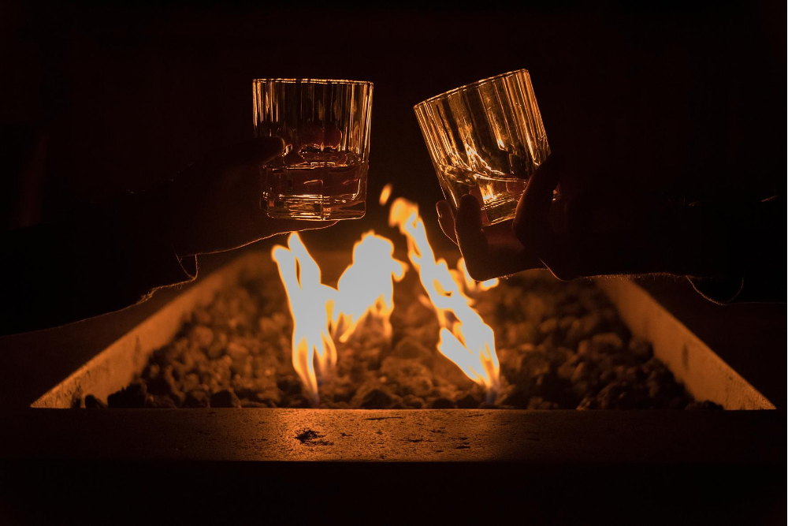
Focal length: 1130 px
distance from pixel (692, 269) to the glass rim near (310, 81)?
306 mm.

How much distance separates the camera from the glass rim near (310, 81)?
774 mm.

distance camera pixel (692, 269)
823 mm.

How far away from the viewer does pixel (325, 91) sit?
778 mm.

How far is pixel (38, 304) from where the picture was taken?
839 mm.

